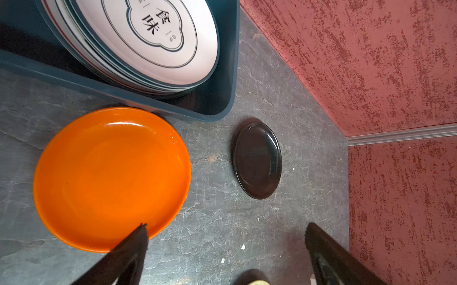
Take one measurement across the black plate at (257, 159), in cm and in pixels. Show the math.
Physical size ≈ 14.8 cm
Edges: (257, 122), (257, 198)
Size in pixels = 198 - 122 = 76 px
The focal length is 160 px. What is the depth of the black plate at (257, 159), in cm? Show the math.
Distance = focal length × physical size / size in pixels = 160 × 14.8 / 76 = 31.2 cm
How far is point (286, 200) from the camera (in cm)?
40.8
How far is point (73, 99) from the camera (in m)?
0.178
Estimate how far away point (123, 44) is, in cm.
17.9
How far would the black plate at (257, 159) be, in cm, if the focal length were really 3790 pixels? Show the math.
Distance = focal length × physical size / size in pixels = 3790 × 14.8 / 76 = 738.1 cm
